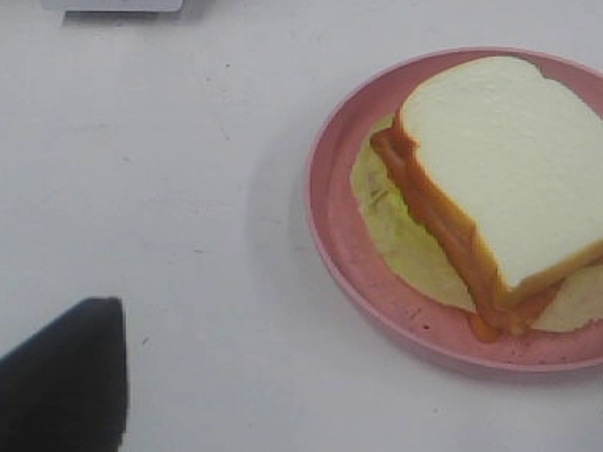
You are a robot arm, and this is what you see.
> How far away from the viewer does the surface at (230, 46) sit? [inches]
around 20.5in
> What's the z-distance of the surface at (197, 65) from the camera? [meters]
around 0.513m
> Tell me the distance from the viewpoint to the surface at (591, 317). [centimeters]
around 37.0cm
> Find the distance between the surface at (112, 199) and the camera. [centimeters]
around 45.4cm
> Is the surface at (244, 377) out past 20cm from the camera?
yes
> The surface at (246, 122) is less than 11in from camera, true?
no
